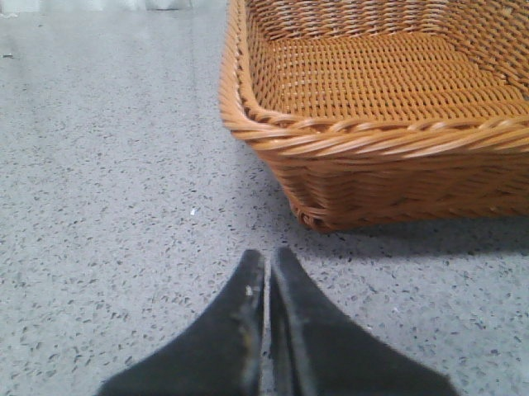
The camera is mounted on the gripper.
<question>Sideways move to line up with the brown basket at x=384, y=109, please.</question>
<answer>Right: 8.7 centimeters.</answer>
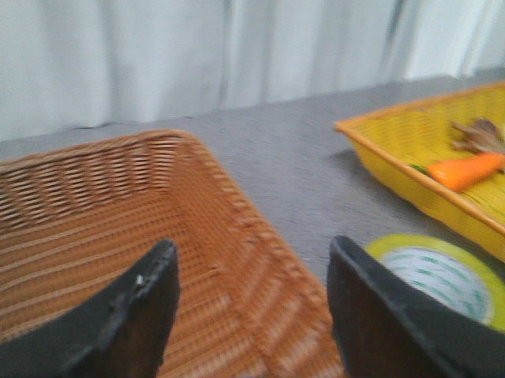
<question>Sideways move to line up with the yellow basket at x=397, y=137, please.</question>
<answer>Right: 19.0 centimeters.</answer>
